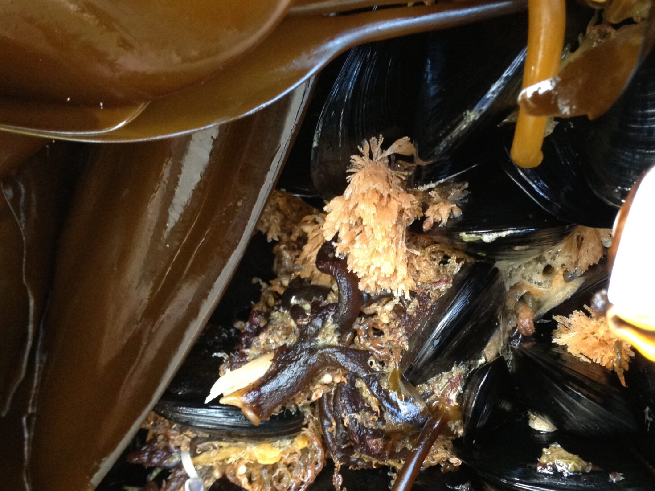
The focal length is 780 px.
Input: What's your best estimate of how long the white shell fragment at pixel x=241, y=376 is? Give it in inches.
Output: around 0.6in
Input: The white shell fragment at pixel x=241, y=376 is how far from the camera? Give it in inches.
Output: around 6.1in
